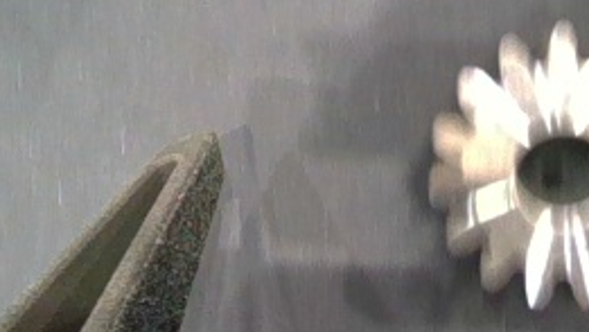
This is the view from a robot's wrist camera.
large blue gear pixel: No large blue gear in this image
